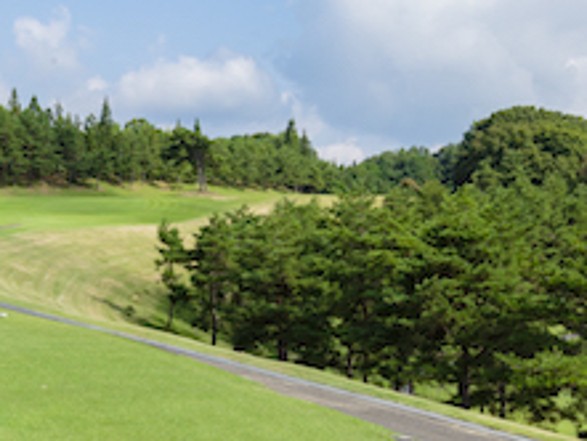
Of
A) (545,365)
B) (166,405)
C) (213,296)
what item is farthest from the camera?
(213,296)

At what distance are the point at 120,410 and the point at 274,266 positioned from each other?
114 ft

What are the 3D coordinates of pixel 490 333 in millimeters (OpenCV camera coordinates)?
(8738, 5156, 38732)

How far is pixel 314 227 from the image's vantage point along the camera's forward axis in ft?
190

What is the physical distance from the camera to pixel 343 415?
55.1 ft

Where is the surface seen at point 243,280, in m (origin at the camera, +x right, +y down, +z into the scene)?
(-3.49, 3.92, 52.75)

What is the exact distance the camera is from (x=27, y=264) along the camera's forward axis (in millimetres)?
65493

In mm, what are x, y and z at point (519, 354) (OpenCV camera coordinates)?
(10188, 6204, 39453)

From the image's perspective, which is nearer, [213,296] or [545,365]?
[545,365]

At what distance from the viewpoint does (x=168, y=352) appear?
2420 centimetres

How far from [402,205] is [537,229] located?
1044 cm

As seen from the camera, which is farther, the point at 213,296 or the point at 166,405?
the point at 213,296

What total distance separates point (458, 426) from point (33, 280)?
49.8 m

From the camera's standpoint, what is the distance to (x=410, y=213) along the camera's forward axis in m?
49.7

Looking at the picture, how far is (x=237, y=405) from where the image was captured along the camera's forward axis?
1655cm

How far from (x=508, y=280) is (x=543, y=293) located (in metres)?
4.47

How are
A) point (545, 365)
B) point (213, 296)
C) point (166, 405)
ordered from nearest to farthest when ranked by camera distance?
point (166, 405), point (545, 365), point (213, 296)

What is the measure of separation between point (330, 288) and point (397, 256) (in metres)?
6.64

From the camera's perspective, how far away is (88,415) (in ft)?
48.3

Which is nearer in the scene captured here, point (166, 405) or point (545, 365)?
point (166, 405)

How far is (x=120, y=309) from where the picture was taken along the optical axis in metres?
62.8

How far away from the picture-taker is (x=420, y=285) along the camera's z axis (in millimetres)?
38688

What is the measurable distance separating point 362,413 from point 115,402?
5.25 m
